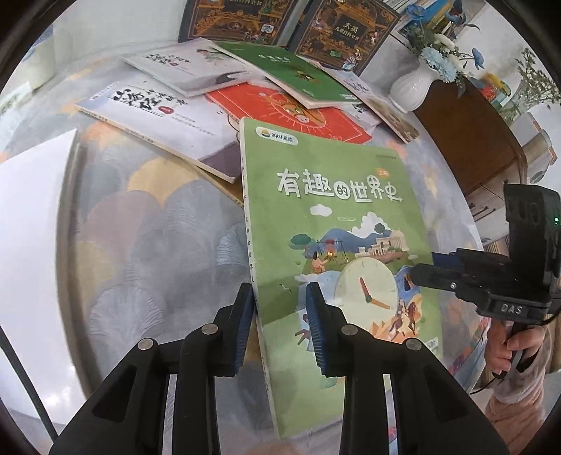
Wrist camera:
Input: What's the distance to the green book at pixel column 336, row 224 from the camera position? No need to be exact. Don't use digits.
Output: six inches
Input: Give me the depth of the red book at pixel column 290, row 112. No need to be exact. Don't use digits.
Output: eight inches
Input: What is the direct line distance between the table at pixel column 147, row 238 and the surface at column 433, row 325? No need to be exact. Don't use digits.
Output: nine inches
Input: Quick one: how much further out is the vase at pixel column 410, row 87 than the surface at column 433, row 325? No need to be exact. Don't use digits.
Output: nine inches
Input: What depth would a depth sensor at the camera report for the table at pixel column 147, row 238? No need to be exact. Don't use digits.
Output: five inches
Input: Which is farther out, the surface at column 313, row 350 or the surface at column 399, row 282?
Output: the surface at column 399, row 282
